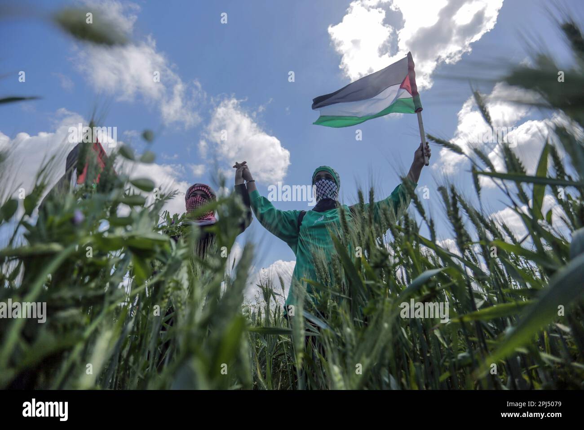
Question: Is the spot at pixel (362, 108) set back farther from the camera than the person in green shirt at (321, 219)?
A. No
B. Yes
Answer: B.

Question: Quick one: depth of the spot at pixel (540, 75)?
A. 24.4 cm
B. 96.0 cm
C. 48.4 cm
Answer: B.

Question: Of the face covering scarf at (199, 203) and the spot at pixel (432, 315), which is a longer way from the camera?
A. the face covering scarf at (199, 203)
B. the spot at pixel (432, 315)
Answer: A.

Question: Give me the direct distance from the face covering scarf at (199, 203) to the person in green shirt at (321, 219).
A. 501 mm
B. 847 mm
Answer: B.

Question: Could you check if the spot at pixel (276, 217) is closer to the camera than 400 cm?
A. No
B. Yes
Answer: B.

